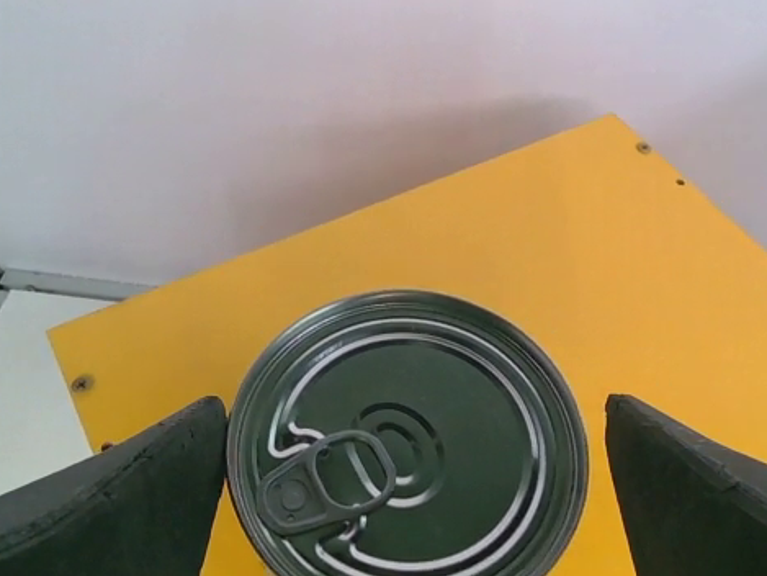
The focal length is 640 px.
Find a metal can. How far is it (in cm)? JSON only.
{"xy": [408, 444], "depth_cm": 15.5}
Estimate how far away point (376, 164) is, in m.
0.55
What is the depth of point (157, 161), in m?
0.57
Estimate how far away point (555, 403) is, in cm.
16.0
